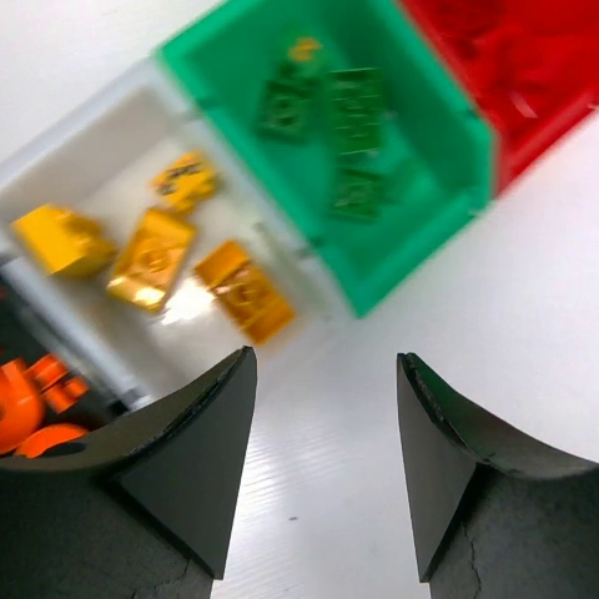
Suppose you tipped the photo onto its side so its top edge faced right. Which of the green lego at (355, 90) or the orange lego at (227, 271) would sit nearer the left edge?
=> the orange lego
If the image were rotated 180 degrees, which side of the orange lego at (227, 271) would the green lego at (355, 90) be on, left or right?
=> left
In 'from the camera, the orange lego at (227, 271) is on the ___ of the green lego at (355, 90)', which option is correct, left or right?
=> left
